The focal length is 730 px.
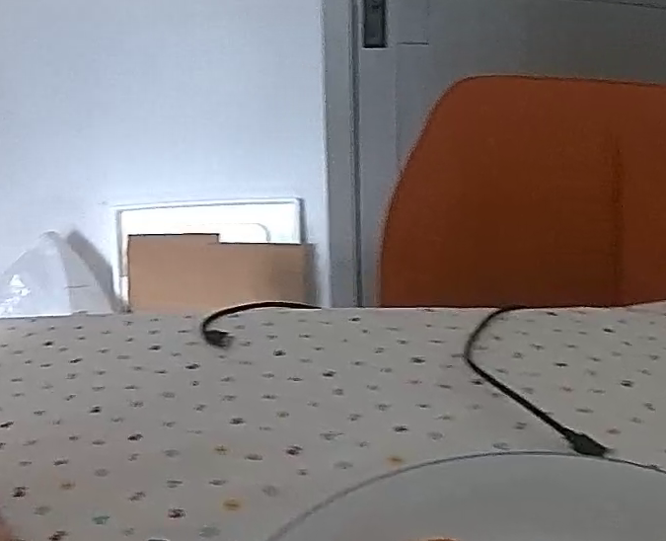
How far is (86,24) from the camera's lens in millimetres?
1670

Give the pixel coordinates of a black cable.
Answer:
(586, 442)

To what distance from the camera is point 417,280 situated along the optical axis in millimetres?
664

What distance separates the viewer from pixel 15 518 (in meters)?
0.31

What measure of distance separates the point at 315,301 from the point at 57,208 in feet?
2.34

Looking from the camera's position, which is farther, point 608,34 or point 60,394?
point 608,34

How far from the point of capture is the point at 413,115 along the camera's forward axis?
1.66m

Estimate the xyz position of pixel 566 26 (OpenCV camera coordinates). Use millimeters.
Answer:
(516, -572, 1565)

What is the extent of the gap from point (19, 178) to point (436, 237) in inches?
57.72

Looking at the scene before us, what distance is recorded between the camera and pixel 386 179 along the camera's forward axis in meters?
1.71

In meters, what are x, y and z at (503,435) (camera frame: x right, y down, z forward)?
(0.086, 0.083, 0.360)

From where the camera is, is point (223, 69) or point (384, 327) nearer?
point (384, 327)

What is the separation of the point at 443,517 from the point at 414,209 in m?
0.44

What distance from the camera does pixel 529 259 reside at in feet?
2.27

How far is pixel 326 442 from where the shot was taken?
14.35 inches

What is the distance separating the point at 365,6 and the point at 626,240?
1.07 metres

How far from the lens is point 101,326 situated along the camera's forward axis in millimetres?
534

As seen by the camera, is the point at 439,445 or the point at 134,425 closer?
the point at 439,445
